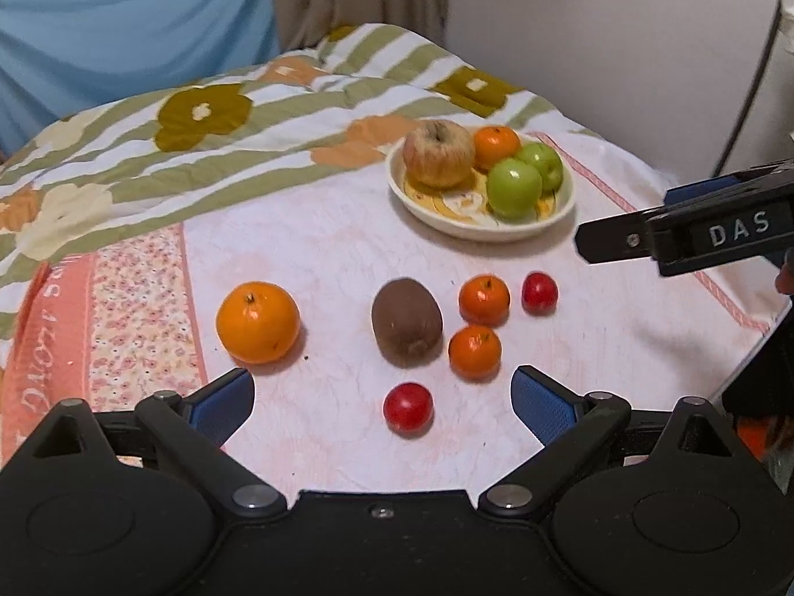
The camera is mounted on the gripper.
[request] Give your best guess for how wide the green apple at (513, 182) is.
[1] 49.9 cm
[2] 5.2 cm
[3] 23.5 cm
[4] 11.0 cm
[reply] 2
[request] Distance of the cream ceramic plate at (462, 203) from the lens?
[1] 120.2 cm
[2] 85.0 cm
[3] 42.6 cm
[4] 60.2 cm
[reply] 3
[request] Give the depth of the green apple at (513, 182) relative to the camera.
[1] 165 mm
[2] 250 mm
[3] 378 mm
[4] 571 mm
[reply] 3
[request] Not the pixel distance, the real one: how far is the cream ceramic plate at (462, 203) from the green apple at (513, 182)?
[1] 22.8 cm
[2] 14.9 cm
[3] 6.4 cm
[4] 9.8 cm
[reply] 3
